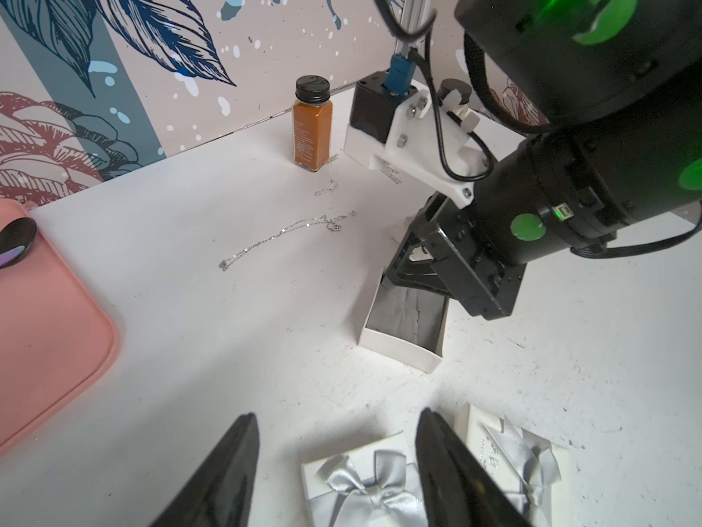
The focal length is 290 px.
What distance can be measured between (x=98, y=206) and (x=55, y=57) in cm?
15.1

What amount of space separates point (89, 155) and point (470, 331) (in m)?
0.506

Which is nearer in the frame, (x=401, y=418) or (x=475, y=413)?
(x=475, y=413)

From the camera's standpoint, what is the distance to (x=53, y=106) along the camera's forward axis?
12.54 inches

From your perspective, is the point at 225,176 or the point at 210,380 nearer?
the point at 210,380

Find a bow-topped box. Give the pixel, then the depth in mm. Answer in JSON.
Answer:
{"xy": [362, 483], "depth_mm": 193}

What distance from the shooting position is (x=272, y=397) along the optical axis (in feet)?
0.816

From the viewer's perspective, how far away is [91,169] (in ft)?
1.232

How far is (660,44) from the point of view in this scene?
0.091m

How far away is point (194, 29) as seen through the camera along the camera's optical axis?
0.382 meters

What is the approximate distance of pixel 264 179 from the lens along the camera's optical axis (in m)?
0.405

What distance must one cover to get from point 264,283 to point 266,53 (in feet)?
1.243

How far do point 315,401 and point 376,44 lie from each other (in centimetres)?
68.0

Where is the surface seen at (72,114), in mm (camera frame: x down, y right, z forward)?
(-167, -334, 334)

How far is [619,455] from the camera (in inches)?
10.26

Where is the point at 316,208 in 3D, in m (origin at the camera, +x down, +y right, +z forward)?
(-0.067, -0.046, 0.385)

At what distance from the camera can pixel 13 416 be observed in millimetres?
213

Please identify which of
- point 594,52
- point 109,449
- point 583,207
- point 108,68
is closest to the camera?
point 594,52
